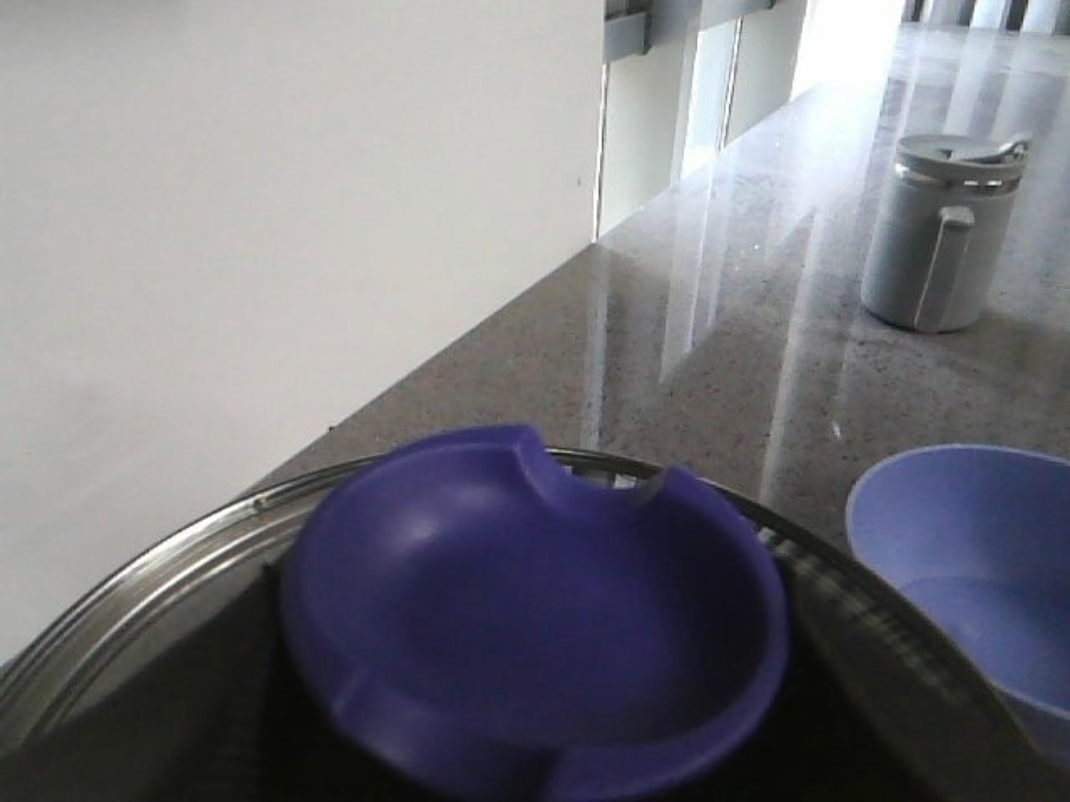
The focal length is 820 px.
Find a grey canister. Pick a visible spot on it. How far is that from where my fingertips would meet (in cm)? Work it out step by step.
Where the fingertips would meet: pixel (532, 601), depth ≈ 11.6 cm
Grey canister: pixel (948, 196), depth ≈ 55.1 cm
Ahead = object depth - fingertip depth = 55.1 - 11.6 = 43.5 cm
Right of the fingertips ≈ 27.4 cm
Down from the fingertips ≈ -14.6 cm
Straight-line distance = √(ahead² + right² + down²) = √(43.5² + 27.4² + (-14.6)²) = 53.4 cm
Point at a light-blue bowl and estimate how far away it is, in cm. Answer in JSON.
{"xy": [963, 525], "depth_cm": 37.5}
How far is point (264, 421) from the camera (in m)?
0.426
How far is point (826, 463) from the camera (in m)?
0.463
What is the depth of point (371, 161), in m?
0.440
